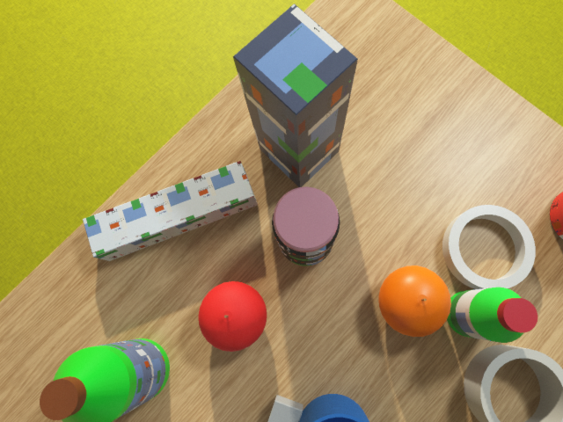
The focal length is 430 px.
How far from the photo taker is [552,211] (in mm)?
500

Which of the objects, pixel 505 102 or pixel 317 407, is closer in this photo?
pixel 317 407

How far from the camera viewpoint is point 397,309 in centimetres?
43.6

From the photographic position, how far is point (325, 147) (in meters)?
0.477

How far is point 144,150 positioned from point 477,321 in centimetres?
124.9

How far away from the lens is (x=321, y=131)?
0.418 m

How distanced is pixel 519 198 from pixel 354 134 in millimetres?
220

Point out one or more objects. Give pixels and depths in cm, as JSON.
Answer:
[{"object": "box", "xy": [169, 212], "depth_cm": 49.4}, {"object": "jar", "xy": [305, 225], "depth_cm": 39.9}, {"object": "bottle", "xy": [492, 315], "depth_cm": 38.9}]

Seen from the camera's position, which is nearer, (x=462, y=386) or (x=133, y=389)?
(x=133, y=389)

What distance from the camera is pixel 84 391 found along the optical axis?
0.350 meters

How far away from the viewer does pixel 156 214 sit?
1.624 ft

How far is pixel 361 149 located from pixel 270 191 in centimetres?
12.8

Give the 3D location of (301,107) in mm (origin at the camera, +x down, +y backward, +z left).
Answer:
(-81, -334, -16)

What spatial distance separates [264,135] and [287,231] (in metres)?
0.129

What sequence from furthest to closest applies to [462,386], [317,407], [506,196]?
[506,196]
[462,386]
[317,407]

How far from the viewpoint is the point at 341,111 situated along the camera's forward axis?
418mm

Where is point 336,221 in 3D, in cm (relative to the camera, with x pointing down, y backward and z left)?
(0.9, -39.8, -5.2)

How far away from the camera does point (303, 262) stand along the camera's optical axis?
47.1 cm
